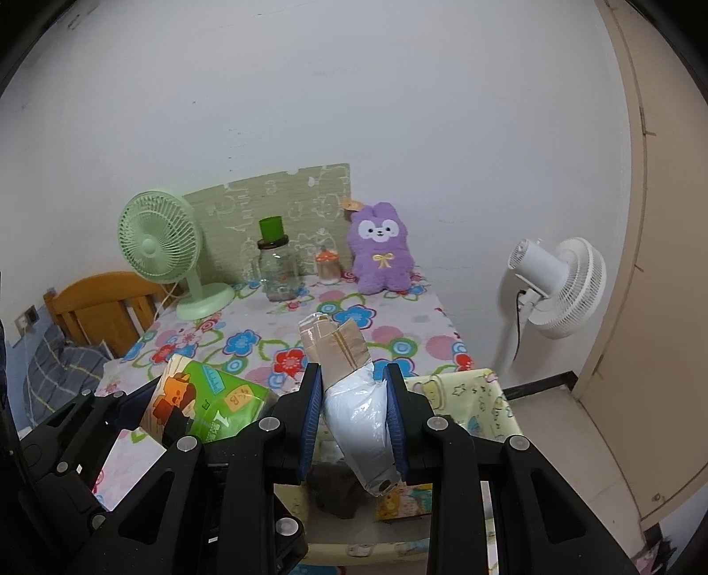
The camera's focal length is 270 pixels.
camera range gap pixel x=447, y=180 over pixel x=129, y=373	21 cm
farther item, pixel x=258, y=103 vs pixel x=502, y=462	Pixel x=258, y=103
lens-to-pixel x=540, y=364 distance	97 cm
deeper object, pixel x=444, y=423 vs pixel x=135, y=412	Pixel x=135, y=412
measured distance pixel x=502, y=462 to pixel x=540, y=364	122 cm
